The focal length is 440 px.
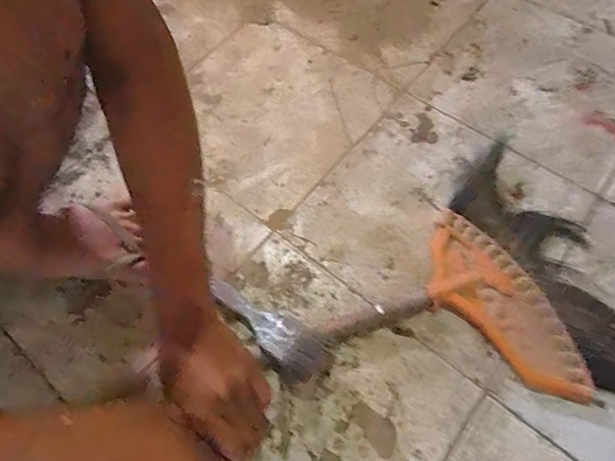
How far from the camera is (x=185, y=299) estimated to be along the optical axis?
0.417m

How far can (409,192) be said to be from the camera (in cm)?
58.8

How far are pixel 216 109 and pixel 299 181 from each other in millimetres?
184

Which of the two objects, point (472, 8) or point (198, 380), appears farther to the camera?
point (472, 8)

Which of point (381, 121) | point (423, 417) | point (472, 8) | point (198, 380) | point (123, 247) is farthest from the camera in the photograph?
point (472, 8)

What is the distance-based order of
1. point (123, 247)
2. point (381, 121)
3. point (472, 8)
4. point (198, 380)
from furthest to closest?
point (472, 8) → point (381, 121) → point (123, 247) → point (198, 380)

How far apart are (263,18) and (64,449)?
70.0 centimetres

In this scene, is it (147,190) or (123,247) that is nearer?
(147,190)

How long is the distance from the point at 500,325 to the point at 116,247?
17.84 inches

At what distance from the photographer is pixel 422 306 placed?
516mm

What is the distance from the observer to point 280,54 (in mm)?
710

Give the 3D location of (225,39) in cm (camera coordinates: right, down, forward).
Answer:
(-14.3, -33.4, 74.0)

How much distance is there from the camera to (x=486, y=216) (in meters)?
0.560

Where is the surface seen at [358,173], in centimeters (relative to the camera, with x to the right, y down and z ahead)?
(7.0, -8.0, 60.4)

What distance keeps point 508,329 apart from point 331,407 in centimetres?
21.2

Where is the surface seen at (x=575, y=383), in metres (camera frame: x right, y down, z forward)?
(0.281, 0.160, 0.476)

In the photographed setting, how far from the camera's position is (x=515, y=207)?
570mm

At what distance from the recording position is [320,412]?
0.480 meters

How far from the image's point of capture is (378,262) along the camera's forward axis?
1.798 feet

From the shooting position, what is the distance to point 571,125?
62.2cm

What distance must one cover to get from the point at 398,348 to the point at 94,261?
14.52 inches

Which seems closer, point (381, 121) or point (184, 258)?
point (184, 258)

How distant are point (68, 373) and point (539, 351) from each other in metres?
0.524
